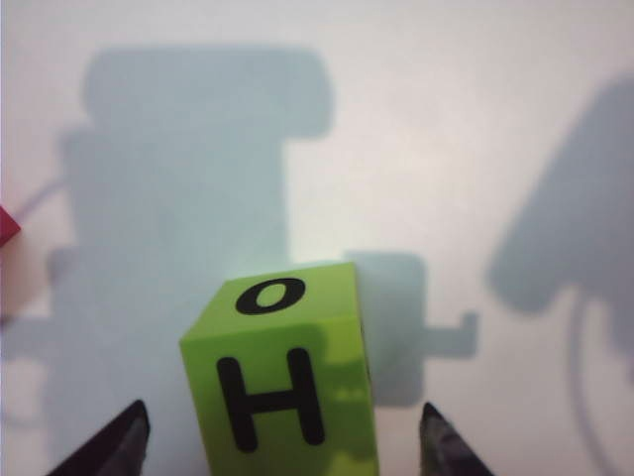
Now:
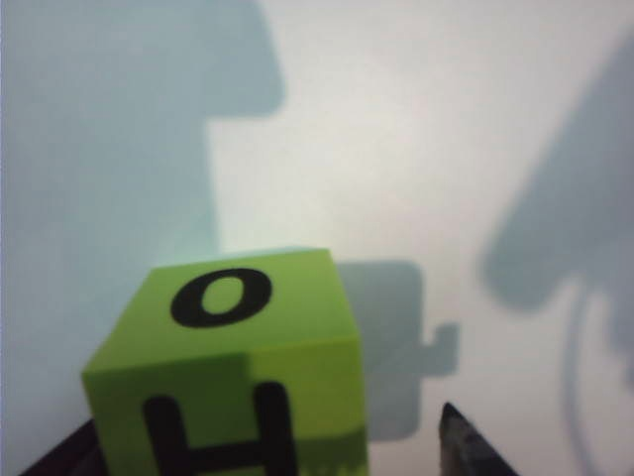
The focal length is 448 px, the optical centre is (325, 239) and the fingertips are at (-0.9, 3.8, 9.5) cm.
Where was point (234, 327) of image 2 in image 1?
[276, 313]
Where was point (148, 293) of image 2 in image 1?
[221, 295]
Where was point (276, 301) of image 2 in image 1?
[306, 297]
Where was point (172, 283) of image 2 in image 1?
[238, 289]
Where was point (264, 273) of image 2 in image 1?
[301, 280]
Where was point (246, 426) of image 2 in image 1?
[283, 379]
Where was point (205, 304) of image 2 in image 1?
[259, 301]
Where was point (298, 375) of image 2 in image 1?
[317, 343]
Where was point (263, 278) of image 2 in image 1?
[300, 283]
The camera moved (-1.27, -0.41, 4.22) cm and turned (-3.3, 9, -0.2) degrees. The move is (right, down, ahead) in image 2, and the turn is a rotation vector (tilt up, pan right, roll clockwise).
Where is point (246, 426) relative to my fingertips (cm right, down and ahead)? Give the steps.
Match in image 1: (283, 379)
Lens distortion: small
Corrected for the turn = (283, 379) rotated by (3.3, -9, 0.2) degrees = (211, 354)
Disparity in y = 354 − 426 = -72 px
Pixels from centre = 354 − 239 = 115 px
Depth = (focal length × move down − pixels from centre × move ahead) ÷ disparity = (448 × (-0.41) − 115 × 4.22) ÷ (-72) = (-183.68 − 485.3) ÷ (-72) = -668.98 ÷ (-72) = 9.3 cm
Right of the camera = (x − centre x) × depth ÷ focal length = (246 − 325) × 9.3 ÷ 448 = -1.6 cm
Down from the camera = (y − centre y) × depth ÷ focal length = (426 − 239) × 9.3 ÷ 448 = 3.9 cm
From the fingertips = (right, down, depth) − fingertips = (-1.6, 3.9, 9.3) − (-0.9, 3.8, 9.5) = (-0.7, 0.1, -0.2) cm
Would closing now pinch that exact spot? yes
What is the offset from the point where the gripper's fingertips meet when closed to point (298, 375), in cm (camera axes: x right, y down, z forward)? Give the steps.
Match in image 1: (317, 343)
Lens distortion: small
Corrected for the turn = (317, 343) rotated by (3.3, -9, 0.2) degrees = (246, 317)
Disparity in y = 317 − 375 = -58 px
Pixels from centre = 317 − 239 = 78 px
Depth = (focal length × move down − pixels from centre × move ahead) ÷ disparity = (448 × (-0.41) − 78 × 4.22) ÷ (-58) = (-183.68 − 329.16) ÷ (-58) = -512.84 ÷ (-58) = 8.8 cm
Right of the camera = (x − centre x) × depth ÷ focal length = (298 − 325) × 8.8 ÷ 448 = -0.5 cm
Down from the camera = (y − centre y) × depth ÷ focal length = (375 − 239) × 8.8 ÷ 448 = 2.7 cm
From the fingertips = (right, down, depth) − fingertips = (-0.5, 2.7, 8.8) − (-0.9, 3.8, 9.5) = (0.4, -1.1, -0.7) cm
Would closing now pinch that exact spot? maybe
